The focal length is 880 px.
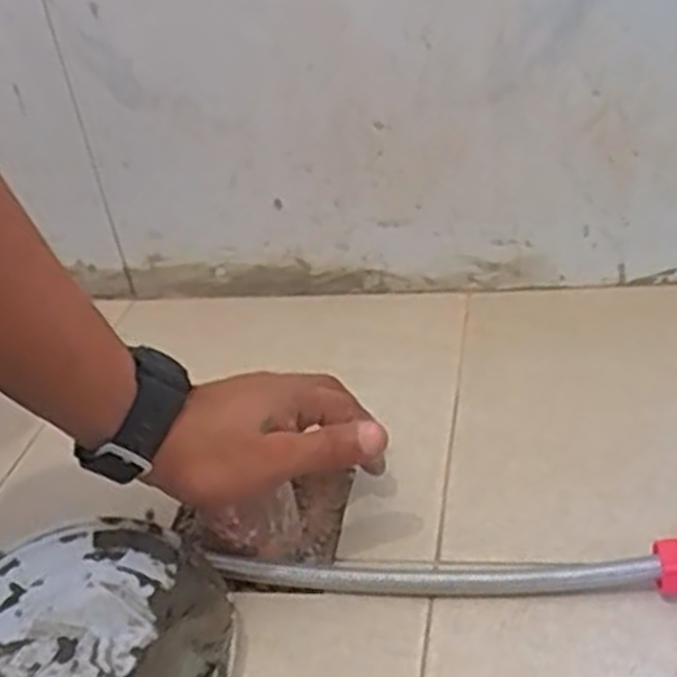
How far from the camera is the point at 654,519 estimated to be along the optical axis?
48.7 centimetres

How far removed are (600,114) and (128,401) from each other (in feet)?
1.355

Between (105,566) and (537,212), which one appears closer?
(105,566)

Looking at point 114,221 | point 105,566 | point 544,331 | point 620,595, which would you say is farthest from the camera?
point 114,221

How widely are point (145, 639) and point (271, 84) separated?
1.404ft

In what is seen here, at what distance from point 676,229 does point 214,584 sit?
0.445m

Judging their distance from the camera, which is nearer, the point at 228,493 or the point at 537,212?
the point at 228,493

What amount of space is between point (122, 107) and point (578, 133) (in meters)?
0.367

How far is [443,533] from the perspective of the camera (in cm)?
50.6

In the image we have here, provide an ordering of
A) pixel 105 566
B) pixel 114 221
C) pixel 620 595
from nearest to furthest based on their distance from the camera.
pixel 620 595 → pixel 105 566 → pixel 114 221

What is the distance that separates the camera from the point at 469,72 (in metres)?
0.653

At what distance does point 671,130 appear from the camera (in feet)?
2.094

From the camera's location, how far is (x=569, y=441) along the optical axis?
55.5cm

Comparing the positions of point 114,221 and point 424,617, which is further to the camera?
point 114,221

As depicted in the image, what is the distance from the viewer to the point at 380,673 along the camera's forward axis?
16.93 inches

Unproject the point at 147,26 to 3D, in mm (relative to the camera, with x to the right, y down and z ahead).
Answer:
(-147, -242, 698)

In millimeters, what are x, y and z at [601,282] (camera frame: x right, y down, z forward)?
(218, -46, 712)

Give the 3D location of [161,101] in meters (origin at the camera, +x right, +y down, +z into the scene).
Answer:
(-0.142, -0.192, 0.725)

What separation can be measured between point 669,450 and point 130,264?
492mm

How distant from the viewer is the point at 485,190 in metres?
0.695

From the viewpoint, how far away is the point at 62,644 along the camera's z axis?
0.470 meters

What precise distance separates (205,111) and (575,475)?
0.415 m

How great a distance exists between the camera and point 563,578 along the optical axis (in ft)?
1.491
